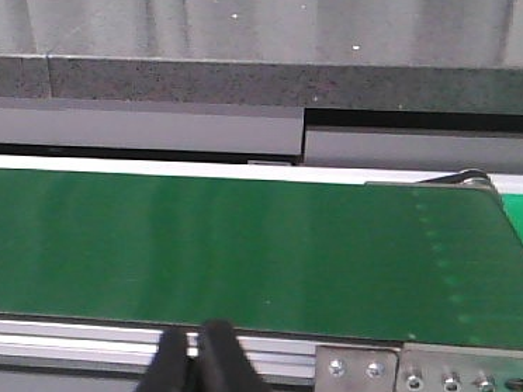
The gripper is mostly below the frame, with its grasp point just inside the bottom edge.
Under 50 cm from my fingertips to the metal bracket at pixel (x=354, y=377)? yes
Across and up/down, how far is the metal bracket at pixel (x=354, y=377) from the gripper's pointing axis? right: 6.7 cm, down: 11.0 cm
